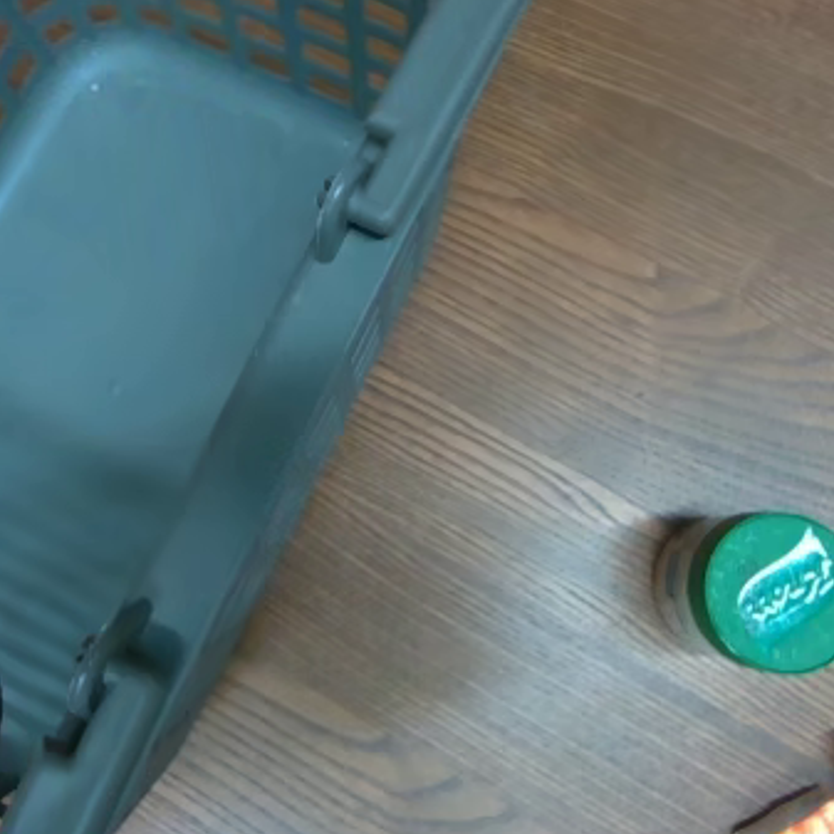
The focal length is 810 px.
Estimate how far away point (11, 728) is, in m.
0.390
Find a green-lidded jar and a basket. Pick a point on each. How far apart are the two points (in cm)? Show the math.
Green-lidded jar: pixel (756, 570), depth ≈ 32.6 cm
Basket: pixel (40, 191), depth ≈ 44.2 cm
Offset across the image ≈ 39.4 cm
Depth offset = 44.2 − 32.6 = 11.6 cm
Straight-line distance = √(offset across the image² + depth offset²) = √(39.4² + 11.6²) = 41.1 cm
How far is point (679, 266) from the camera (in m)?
0.439
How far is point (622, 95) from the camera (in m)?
0.459
